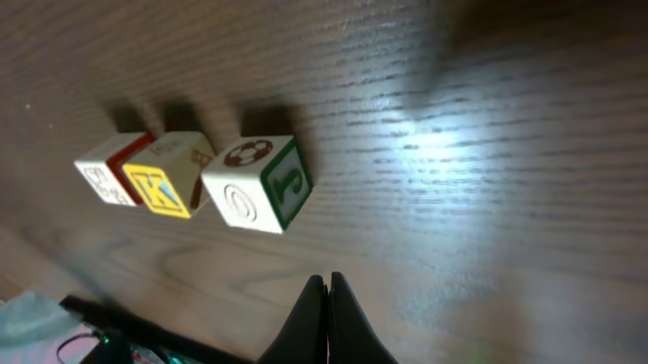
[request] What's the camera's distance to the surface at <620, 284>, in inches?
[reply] 4.7 inches
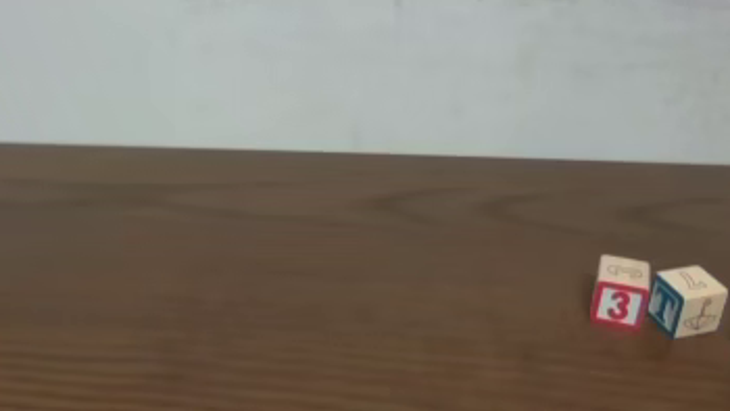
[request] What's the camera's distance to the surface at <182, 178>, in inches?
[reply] 23.7 inches
